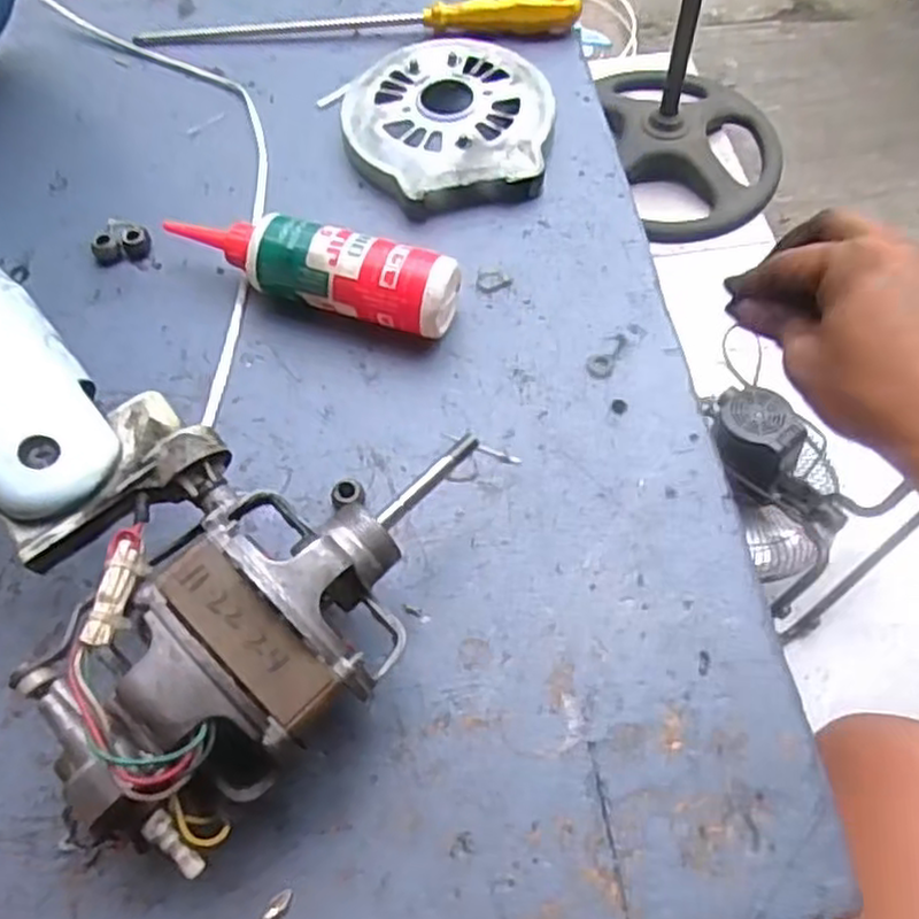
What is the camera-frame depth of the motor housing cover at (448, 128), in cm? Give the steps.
Edge pixels: (340, 125), (554, 125)
True size across the view ≈ 13.1 cm
Size in the image = 554 − 340 = 214 px
Focal length ≈ 810 px
Distance = focal length × true size / size in the image = 810 × 13.1 / 214 = 49.6 cm
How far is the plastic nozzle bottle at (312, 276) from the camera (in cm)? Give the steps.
Edge pixels: (163, 222), (457, 303)
True size across the view ≈ 15.8 cm
Size in the image = √((457 − 163)² + (303 − 222)²) = 305 px
Distance = focal length × true size / size in the image = 810 × 15.8 / 305 = 42.0 cm
